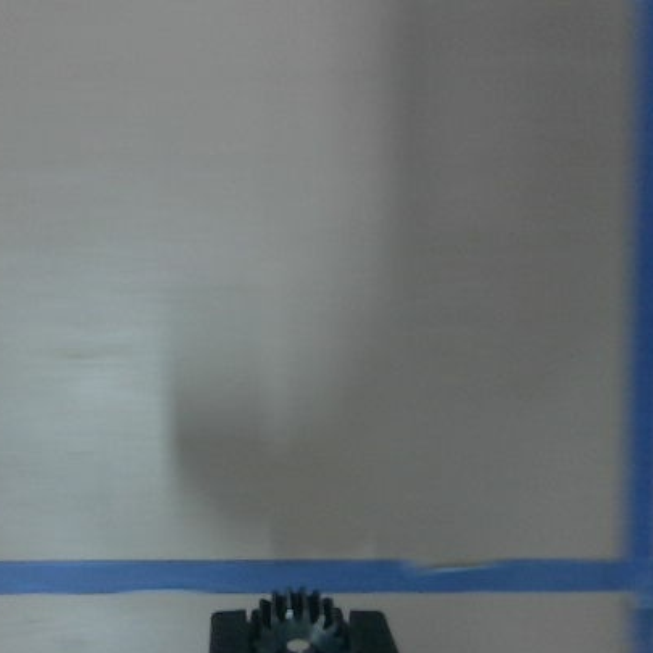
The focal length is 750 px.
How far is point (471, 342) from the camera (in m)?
0.199
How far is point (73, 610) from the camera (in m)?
0.216
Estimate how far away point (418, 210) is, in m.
0.192
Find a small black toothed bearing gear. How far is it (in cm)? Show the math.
Pixel: (297, 629)
Edge pixels: (252, 647), (348, 644)
Span in pixels = √((348 − 252)² + (647 − 644)²) = 96 px
True span ≈ 1.8 cm
Distance from the camera = focal length × true span / span in pixels = 750 × 1.8 / 96 = 14.1 cm
